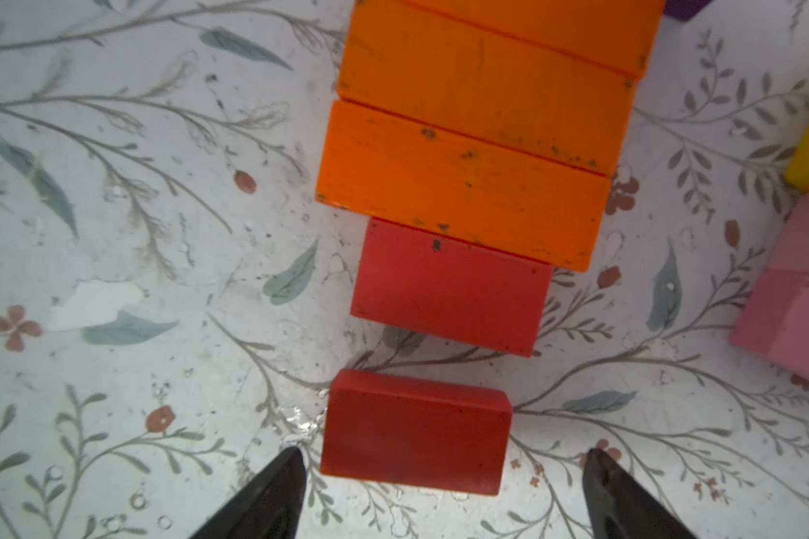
Physically, the loose red block at (416, 432) is about six centimetres in length.
Measured point to point, the loose red block at (416, 432) and the worktop at (134, 252) are eleven centimetres apart.
From the viewpoint of this photo, the worktop at (134, 252) is eleven centimetres away.
